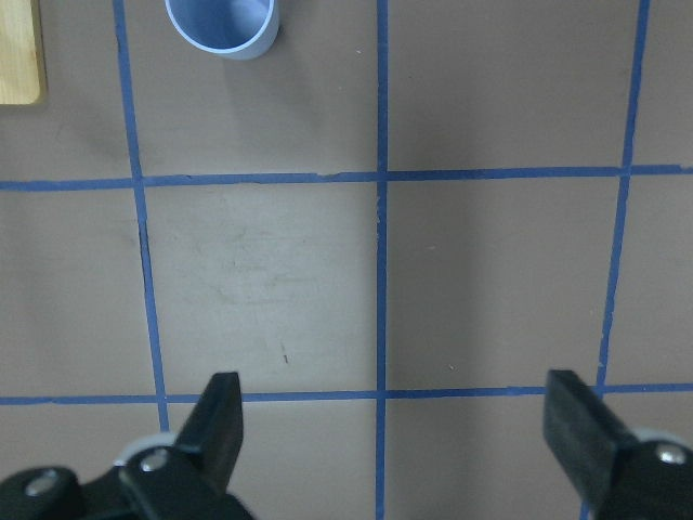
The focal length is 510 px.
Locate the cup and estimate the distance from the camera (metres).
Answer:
(225,24), 0.457 metres

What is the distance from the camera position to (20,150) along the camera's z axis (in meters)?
0.483

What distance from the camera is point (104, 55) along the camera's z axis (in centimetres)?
46.2

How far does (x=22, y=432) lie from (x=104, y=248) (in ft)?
0.792

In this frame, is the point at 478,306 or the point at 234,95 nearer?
the point at 234,95

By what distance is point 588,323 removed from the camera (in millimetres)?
533

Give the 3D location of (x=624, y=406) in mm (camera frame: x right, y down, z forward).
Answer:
(298, 165, 559)

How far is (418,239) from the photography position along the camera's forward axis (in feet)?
1.668

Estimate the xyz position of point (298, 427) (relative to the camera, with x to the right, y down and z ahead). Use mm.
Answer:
(-63, 188, 562)

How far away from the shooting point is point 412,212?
501 mm

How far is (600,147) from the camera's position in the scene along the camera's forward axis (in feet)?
1.597

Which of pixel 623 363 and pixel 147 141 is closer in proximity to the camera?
pixel 147 141

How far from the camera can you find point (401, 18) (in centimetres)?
45.6

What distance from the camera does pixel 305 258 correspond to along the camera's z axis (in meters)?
0.513

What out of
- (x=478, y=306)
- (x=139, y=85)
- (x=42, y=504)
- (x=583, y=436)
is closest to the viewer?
(x=42, y=504)

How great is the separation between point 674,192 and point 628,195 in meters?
0.045

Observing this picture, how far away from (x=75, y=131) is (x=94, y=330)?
0.666ft

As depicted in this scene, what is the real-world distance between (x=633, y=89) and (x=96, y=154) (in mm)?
512
